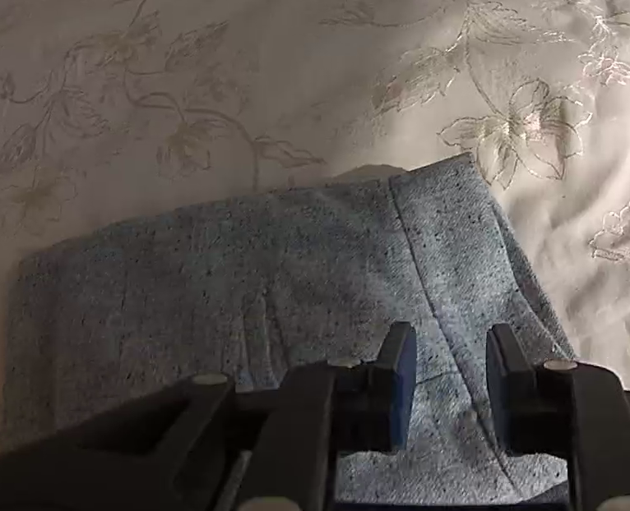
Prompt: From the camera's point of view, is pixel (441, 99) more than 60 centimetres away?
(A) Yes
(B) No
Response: (B) No

